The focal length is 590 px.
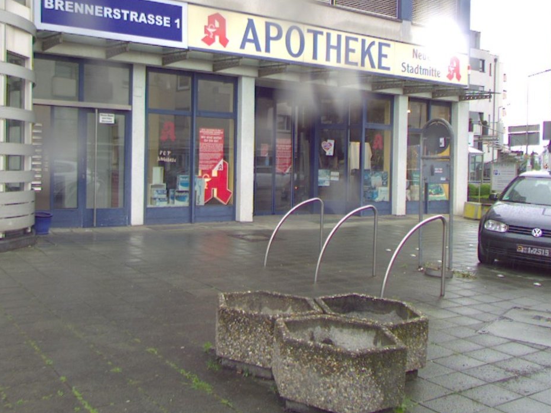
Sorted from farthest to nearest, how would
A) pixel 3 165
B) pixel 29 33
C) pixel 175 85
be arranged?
1. pixel 175 85
2. pixel 29 33
3. pixel 3 165

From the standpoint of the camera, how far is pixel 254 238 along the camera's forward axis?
33.4 feet

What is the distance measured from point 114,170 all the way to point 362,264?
6.30m

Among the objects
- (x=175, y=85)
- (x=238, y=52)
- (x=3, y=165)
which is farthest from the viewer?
(x=175, y=85)

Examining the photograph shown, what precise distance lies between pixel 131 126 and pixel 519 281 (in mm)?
6975

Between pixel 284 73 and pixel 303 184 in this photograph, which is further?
pixel 303 184

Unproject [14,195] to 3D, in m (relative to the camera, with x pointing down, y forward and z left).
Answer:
(-0.14, 7.83, 3.65)

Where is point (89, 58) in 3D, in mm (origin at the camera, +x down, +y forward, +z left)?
(-2623, 10373, 3420)

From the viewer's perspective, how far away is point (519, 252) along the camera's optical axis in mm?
8645

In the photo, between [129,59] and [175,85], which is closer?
[129,59]

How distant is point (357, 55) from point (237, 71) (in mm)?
3409

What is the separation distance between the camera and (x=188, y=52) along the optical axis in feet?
34.0

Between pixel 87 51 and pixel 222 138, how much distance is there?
341 cm

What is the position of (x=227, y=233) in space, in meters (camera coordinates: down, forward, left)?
(0.46, 10.62, 0.88)

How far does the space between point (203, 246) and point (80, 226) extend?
8.97 ft

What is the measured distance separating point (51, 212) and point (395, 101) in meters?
9.34

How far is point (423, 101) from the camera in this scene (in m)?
17.7

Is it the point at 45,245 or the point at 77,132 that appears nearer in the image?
the point at 45,245

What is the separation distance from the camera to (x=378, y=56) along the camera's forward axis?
14.6 m

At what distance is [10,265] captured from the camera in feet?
21.6

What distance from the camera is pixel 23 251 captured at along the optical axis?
766 cm

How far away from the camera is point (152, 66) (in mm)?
11170

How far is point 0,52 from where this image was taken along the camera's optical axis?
7.48m
